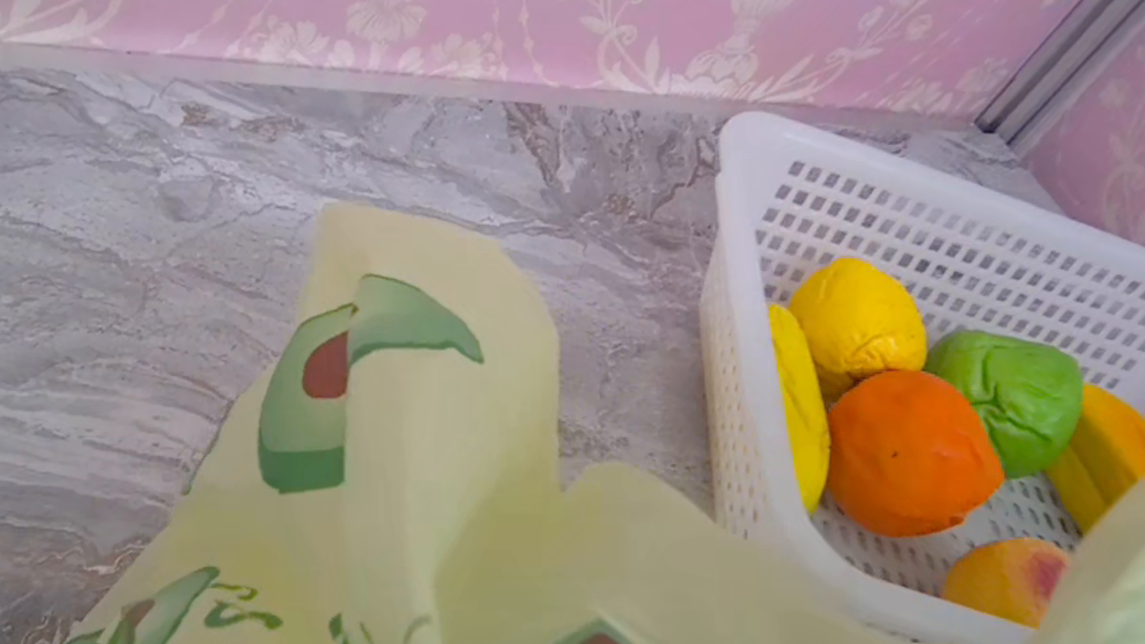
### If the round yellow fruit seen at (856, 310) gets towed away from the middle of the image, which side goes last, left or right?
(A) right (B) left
(B)

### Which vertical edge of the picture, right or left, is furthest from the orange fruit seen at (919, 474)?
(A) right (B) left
(B)

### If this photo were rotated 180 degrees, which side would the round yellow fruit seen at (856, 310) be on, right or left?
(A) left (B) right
(A)

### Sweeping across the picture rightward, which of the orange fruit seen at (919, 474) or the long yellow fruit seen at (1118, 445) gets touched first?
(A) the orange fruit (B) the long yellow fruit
(A)

